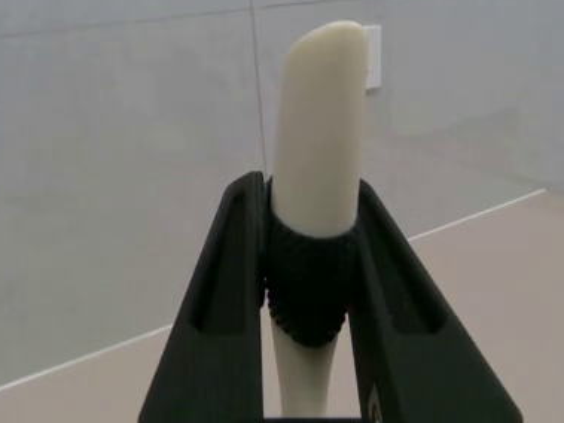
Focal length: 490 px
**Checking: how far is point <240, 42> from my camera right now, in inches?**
19.1 in

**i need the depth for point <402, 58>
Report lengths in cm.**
60.2 cm

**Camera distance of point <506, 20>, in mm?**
644 mm

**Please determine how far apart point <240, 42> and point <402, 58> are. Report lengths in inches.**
8.8 in

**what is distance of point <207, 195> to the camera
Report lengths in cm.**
54.3 cm

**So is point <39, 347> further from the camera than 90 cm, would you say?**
no

